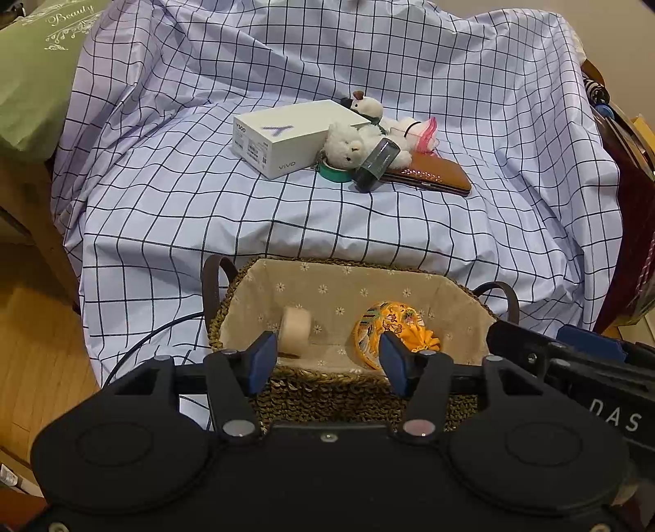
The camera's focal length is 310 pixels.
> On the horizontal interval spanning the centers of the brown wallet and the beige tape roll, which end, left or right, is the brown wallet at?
right
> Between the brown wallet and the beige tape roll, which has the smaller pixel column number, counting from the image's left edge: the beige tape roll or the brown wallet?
the beige tape roll
